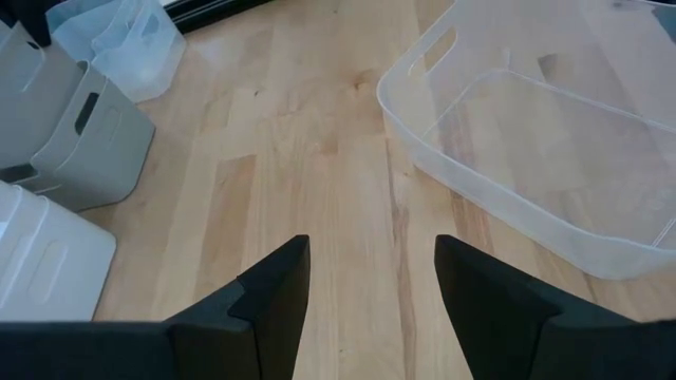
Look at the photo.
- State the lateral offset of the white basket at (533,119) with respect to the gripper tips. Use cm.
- From here, 14.6 centimeters right.
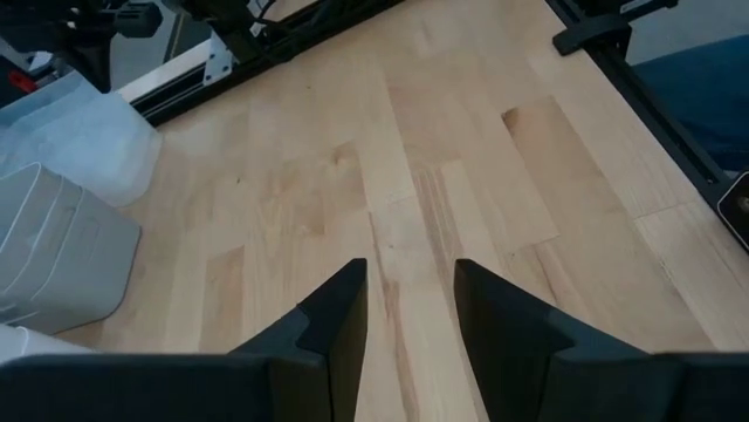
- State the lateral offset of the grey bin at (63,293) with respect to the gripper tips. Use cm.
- From here, 32.6 centimeters left.
